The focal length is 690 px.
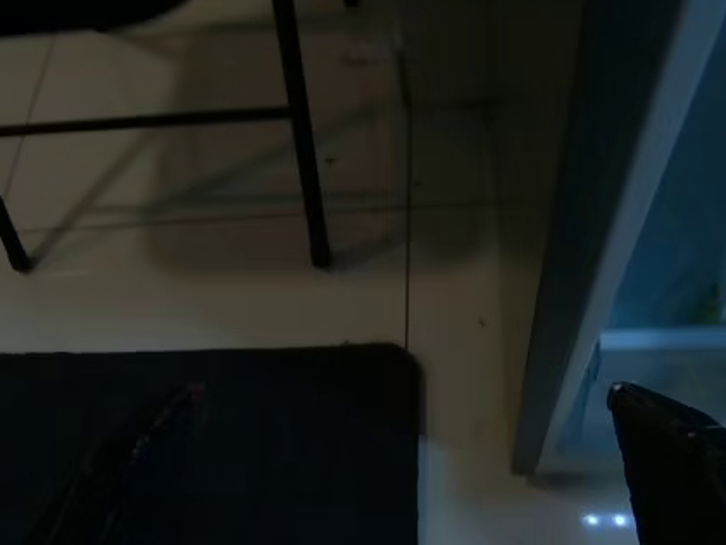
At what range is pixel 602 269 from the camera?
0.832ft

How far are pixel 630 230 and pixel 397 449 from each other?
0.410 m

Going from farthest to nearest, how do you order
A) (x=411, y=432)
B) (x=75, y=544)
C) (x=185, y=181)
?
(x=185, y=181) > (x=411, y=432) > (x=75, y=544)

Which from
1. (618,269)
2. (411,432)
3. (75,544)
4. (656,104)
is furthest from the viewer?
(411,432)

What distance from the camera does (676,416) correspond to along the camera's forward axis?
91 mm

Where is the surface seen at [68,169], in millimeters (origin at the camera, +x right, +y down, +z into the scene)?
(-367, -127, 858)

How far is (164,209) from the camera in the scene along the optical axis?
806 mm

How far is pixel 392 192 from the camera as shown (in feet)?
2.542

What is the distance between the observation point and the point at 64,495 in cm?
7.4

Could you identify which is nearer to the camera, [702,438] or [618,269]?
[702,438]

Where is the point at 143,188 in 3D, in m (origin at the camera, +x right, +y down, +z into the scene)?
(-0.261, -0.099, 0.825)

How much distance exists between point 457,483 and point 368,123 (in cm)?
43.6

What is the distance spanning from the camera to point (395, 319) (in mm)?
685

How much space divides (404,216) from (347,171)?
89 mm

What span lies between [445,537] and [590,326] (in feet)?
1.079

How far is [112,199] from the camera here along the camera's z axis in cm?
82.5

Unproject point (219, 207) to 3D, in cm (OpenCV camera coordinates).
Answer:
(-16.5, -7.3, 79.7)

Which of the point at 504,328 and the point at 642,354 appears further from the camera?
the point at 504,328

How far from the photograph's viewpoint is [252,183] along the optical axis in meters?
0.806

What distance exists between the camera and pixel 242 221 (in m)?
0.783

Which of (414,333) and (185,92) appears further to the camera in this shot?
(185,92)

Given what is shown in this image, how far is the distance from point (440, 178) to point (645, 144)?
0.589 m
